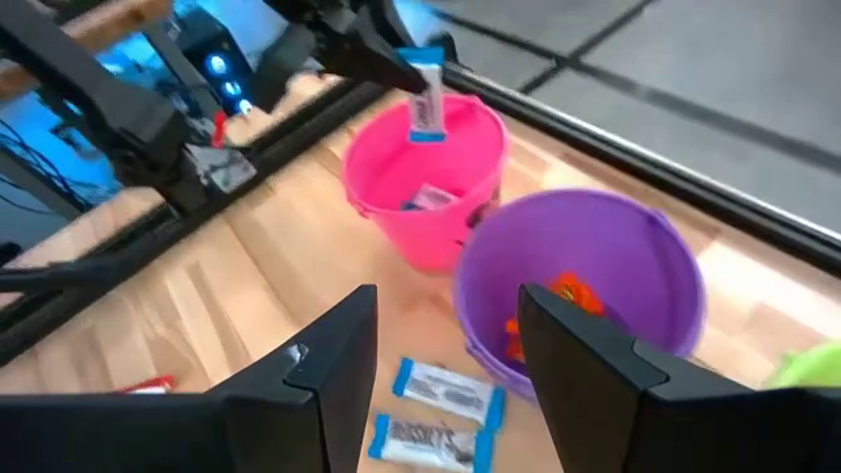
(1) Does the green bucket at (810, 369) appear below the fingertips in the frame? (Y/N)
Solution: Y.
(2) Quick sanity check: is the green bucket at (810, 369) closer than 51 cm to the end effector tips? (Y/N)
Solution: Y.
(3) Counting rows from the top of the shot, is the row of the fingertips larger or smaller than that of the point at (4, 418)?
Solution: Smaller.
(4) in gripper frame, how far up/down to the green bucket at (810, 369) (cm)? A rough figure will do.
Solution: down by 8
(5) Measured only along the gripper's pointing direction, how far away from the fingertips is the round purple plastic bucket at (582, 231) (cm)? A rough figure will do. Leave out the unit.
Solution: 21
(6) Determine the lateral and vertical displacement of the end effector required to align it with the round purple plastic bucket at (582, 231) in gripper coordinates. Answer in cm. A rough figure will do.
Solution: right by 11, then down by 6
